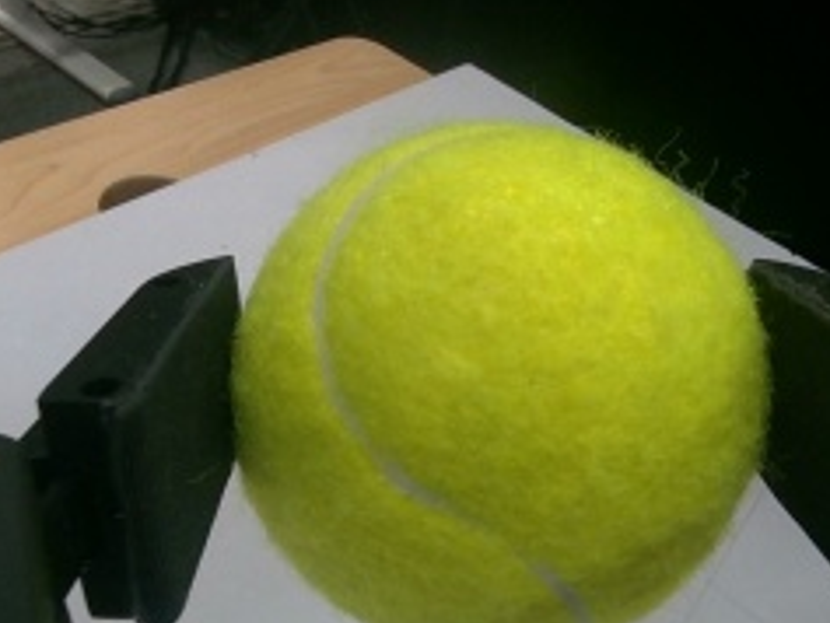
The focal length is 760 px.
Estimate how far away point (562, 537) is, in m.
0.087
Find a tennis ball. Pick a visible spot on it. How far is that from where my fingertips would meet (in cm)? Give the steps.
Where the fingertips would meet: at (474, 344), depth ≈ 10.8 cm
Tennis ball: at (499, 376), depth ≈ 8.4 cm
Forward = object depth − fingertip depth = 8.4 − 10.8 = -2.4 cm
Right of the fingertips ≈ 0.2 cm
Down from the fingertips ≈ 0.4 cm
Total distance = √(forward² + right² + down²) = √((-2.4)² + 0.2² + 0.4²) = 2.4 cm
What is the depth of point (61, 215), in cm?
37.4
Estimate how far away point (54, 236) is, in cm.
33.1
